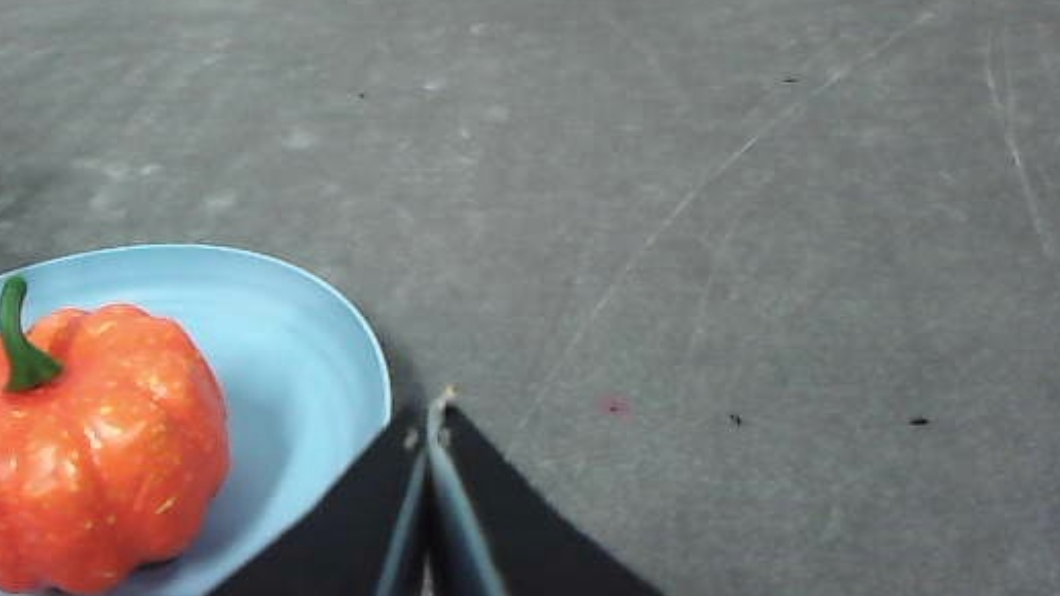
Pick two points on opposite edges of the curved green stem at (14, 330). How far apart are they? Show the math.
Physical size ≈ 2.5 cm
Edge pixels: (0, 297), (37, 384)
Size in pixels = sqrt((37 - 0)^2 + (384 - 297)^2) = 95 px
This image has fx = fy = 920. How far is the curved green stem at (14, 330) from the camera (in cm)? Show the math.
Distance from the camera = focal length * physical size / size in pixels = 920 * 2.5 / 95 = 24.2 cm
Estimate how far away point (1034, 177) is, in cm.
37.5
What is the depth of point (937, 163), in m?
0.392
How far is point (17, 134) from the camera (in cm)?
50.7
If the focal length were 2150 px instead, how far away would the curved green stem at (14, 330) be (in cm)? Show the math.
Distance from the camera = focal length * physical size / size in pixels = 2150 * 2.5 / 95 = 56.6 cm
